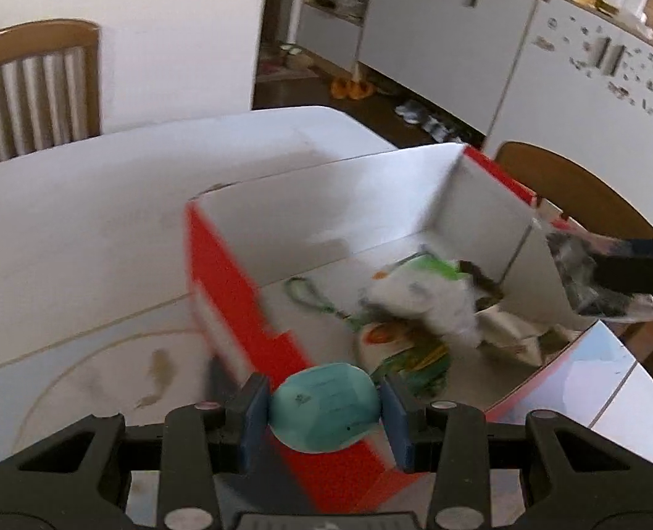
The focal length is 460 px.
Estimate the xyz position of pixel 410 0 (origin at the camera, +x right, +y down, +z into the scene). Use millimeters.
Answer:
(445, -1414, 2157)

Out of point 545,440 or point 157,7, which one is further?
point 157,7

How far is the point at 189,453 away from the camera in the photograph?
79 mm

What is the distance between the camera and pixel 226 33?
1237 millimetres

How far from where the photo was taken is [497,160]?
729 millimetres

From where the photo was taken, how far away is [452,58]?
2.11 meters

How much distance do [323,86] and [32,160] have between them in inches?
98.15

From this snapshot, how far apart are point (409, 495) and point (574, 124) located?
1.93m

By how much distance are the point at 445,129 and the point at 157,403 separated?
2.33 metres

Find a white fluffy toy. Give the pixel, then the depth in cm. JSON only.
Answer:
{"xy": [429, 298], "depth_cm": 29.5}

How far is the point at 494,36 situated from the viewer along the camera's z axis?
188.5 centimetres

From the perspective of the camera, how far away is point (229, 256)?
26.1 cm

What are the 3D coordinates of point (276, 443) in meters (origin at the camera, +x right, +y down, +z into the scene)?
(-0.034, 0.120, 0.295)

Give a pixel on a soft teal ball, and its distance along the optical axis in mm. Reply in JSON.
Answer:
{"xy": [324, 404], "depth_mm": 123}

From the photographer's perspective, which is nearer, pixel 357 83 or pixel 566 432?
pixel 566 432

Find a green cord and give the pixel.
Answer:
[311, 298]

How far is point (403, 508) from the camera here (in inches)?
10.79

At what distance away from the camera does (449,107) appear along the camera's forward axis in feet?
7.40

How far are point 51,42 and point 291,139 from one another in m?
0.74

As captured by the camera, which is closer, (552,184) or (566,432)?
(566,432)
